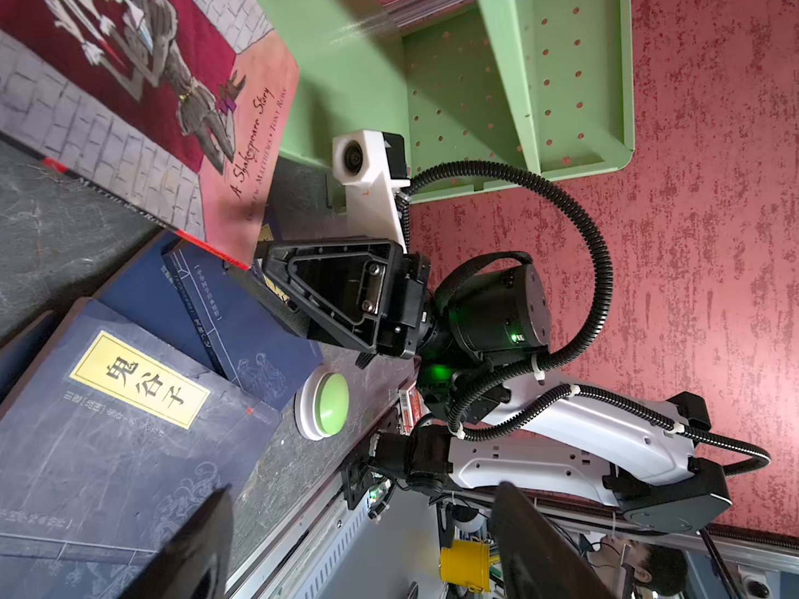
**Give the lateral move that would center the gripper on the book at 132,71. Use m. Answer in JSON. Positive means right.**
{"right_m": -0.092}

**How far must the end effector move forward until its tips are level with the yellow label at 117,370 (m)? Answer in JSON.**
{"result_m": 0.131}

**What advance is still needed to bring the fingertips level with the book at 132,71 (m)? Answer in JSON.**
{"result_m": 0.106}

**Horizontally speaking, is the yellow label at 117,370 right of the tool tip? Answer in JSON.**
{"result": false}

